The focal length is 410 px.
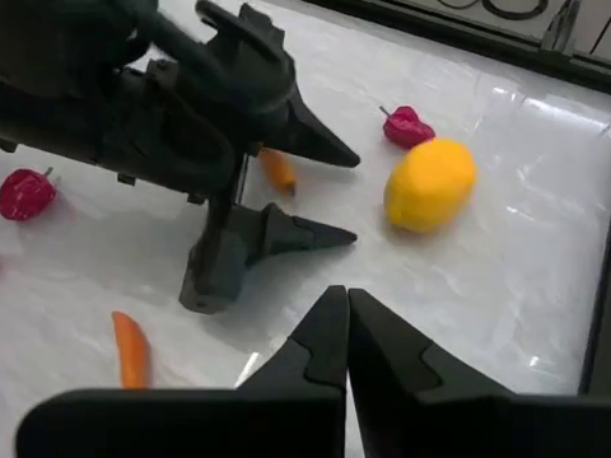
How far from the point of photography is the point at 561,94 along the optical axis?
0.344 meters

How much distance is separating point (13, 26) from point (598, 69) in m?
0.391

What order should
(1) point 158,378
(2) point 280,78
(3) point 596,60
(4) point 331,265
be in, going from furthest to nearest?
(3) point 596,60 → (4) point 331,265 → (1) point 158,378 → (2) point 280,78

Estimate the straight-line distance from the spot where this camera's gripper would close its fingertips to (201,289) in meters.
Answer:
0.104

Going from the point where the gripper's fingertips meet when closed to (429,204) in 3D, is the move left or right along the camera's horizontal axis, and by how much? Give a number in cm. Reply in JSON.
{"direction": "right", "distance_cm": 6.4}

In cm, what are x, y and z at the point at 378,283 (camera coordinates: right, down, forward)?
(4.7, 3.5, 26.5)

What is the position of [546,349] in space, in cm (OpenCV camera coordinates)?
(14.4, 7.2, 24.2)

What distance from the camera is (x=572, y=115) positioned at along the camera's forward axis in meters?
0.333

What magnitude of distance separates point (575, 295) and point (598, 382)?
56 millimetres

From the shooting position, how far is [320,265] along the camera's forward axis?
27.2 cm

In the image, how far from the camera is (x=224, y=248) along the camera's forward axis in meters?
0.202

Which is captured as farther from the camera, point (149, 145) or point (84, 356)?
point (84, 356)

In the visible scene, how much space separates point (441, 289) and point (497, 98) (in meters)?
0.185

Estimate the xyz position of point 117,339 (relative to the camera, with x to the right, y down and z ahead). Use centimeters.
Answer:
(-11.1, 6.5, 24.3)

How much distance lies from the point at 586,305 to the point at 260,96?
9.22 inches

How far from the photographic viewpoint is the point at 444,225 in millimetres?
284

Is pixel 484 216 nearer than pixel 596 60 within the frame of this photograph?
Yes

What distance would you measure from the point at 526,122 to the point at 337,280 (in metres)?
0.207

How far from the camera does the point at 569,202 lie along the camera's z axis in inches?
11.48

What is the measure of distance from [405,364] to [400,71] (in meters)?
0.344

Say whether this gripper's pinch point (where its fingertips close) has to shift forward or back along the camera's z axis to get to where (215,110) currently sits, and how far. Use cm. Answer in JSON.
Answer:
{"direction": "forward", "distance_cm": 8.6}

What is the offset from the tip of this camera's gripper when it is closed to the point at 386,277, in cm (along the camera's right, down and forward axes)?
(4.1, 1.2, 15.8)

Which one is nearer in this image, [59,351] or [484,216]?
[59,351]

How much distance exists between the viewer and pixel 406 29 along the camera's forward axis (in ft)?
1.274

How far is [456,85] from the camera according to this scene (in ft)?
1.155

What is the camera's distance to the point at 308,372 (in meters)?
0.062

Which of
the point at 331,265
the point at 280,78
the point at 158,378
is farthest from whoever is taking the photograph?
the point at 331,265
